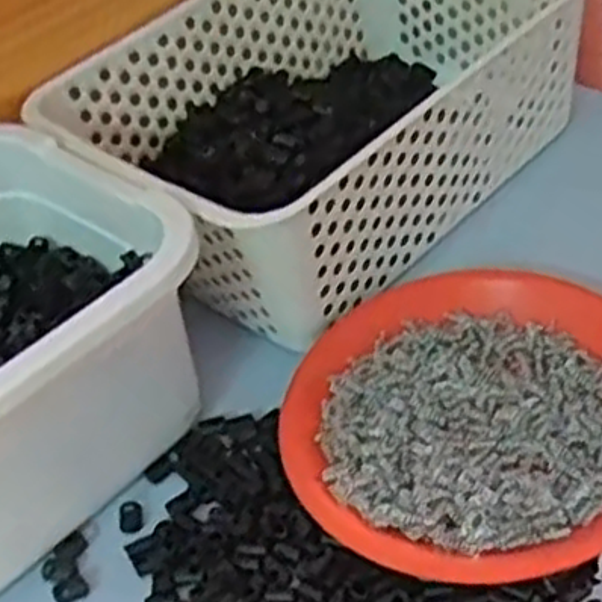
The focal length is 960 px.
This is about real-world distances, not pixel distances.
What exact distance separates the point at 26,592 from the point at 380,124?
0.346 metres

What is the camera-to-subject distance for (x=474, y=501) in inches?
17.47

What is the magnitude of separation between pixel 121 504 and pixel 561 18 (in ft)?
1.259

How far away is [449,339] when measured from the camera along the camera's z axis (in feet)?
1.696

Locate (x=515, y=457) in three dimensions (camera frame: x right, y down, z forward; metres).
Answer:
(0.105, 0.077, 0.460)

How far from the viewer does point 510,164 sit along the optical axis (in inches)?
24.06

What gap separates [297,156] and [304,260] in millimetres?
110

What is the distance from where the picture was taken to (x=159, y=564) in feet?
1.498

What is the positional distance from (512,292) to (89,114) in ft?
0.888

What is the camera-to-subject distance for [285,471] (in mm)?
467

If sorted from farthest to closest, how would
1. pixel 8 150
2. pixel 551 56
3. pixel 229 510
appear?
pixel 551 56, pixel 8 150, pixel 229 510

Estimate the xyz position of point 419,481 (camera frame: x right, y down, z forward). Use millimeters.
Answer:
(57, 87, 457)

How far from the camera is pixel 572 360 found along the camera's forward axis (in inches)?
19.47

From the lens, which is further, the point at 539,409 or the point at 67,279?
the point at 67,279

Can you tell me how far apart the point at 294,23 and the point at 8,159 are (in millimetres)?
241

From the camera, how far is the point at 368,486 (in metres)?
0.458

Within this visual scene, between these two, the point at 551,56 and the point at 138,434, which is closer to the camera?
the point at 138,434

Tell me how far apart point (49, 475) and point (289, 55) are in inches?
13.79

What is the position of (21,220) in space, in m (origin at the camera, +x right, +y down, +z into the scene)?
(-0.154, -0.044, 0.571)

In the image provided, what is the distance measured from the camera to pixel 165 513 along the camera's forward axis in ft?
1.583

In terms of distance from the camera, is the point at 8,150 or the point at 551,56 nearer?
the point at 8,150

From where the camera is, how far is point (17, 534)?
461 mm

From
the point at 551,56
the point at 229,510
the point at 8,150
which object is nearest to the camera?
the point at 229,510
